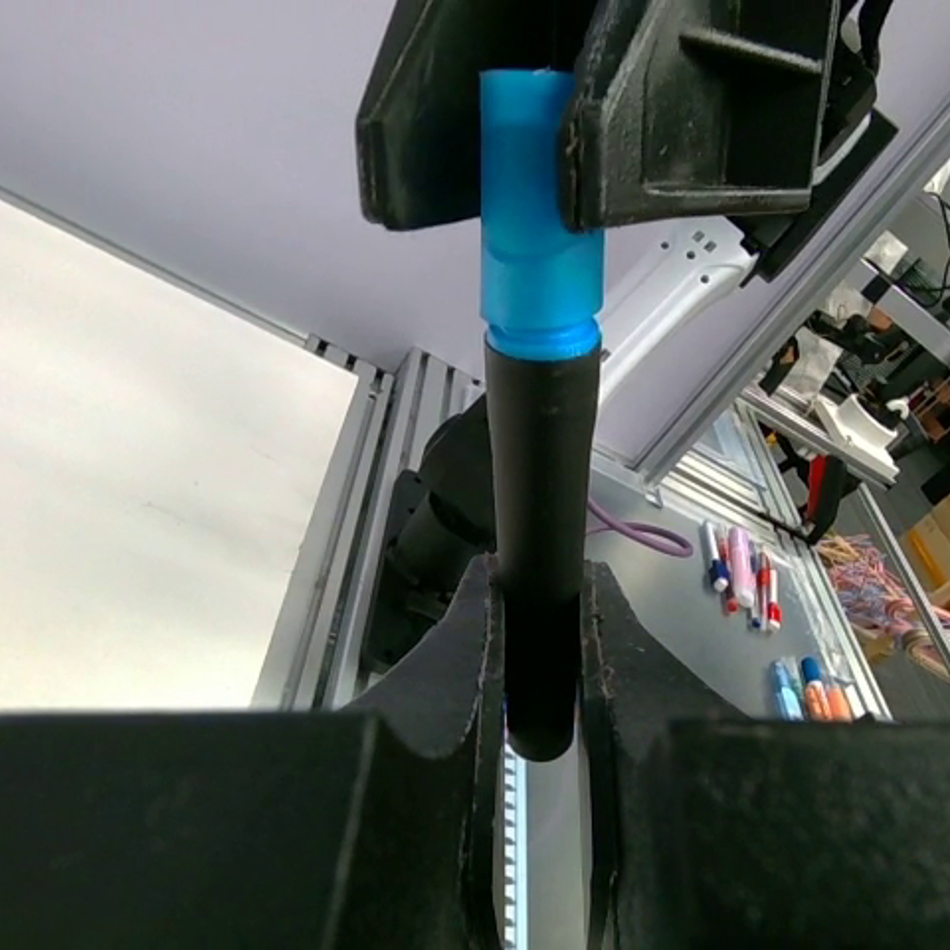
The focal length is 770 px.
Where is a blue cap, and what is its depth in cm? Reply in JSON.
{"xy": [541, 268], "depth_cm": 9.3}
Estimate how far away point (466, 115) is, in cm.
10.2
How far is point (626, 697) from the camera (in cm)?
8.5
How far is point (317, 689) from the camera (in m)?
0.46
